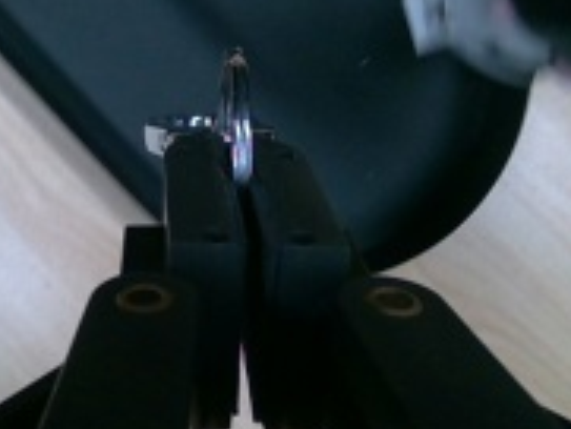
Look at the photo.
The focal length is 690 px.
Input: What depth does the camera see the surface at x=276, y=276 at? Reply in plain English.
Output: Measured from the camera, the surface at x=276, y=276 is 3.1 inches away.
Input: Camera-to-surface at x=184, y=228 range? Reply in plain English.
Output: Looking through the camera, the surface at x=184, y=228 is about 3.1 inches away.
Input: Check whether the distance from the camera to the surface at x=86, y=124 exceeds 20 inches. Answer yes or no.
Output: no
